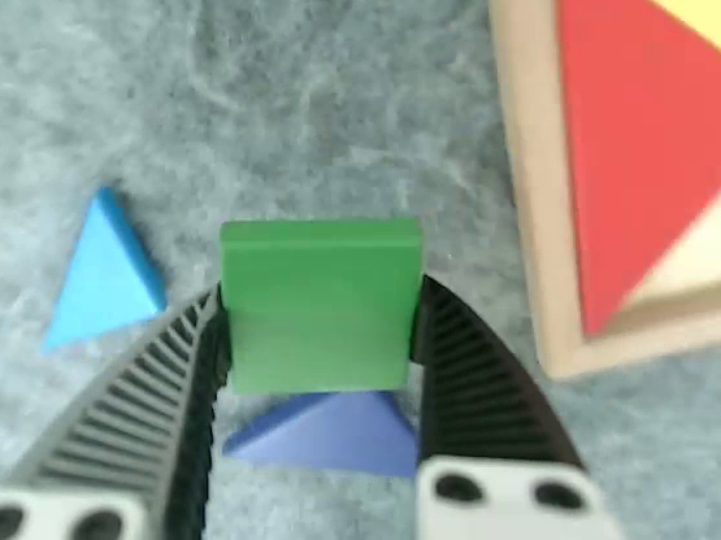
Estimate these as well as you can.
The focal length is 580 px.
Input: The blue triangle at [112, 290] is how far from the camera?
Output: About 140 millimeters.
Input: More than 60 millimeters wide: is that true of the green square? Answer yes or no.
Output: No.
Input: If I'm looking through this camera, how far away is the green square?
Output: About 114 millimeters.
